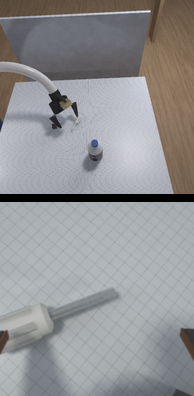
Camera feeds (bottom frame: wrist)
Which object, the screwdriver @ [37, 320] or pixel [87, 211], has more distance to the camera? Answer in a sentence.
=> Pixel [87, 211] is farther.
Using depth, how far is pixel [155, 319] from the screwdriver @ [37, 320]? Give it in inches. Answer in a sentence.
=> I get 3.6 inches.
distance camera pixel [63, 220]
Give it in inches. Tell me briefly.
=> Looks like 7.4 inches.
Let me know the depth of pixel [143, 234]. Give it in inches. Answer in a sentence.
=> I'd estimate 7.6 inches.
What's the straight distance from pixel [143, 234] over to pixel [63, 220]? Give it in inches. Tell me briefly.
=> About 2.7 inches, straight-line.
